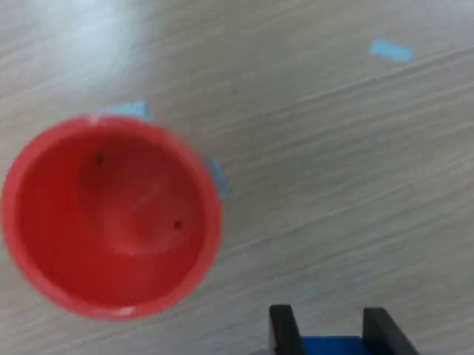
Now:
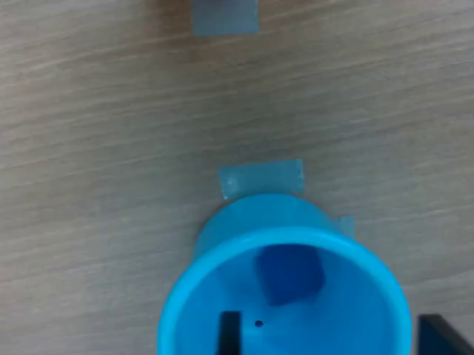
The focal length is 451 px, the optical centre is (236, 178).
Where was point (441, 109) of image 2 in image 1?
[348, 307]
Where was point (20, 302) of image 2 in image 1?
out of view
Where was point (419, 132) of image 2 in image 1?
[335, 326]
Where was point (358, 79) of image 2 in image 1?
[277, 295]
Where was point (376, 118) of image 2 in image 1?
[298, 321]
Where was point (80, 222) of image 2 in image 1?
out of view
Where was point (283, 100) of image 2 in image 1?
[222, 319]
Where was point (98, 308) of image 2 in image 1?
out of view
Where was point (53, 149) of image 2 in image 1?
out of view
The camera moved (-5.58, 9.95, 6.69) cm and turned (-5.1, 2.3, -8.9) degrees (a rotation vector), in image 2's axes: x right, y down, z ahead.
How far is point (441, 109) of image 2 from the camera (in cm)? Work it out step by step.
Same point in image 1: (348, 307)
Lens distortion: small
Corrected for the turn = (348, 307) rotated by (5.1, -2.3, 8.9) degrees = (309, 278)
Disparity in y = 278 - 109 = 169 px
Pixels from centre = 278 - 178 = 100 px
Depth = (focal length · move down - pixels from centre · move ahead) / disparity = (451 · 9.95 - 100 · 6.69) / 169 = (4487.45 - 669) / 169 = 3818.45 / 169 = 22.6 cm
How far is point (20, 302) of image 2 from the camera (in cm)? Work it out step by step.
Same point in image 1: out of view, so can't triangulate
Estimated depth ≈ 25.4 cm
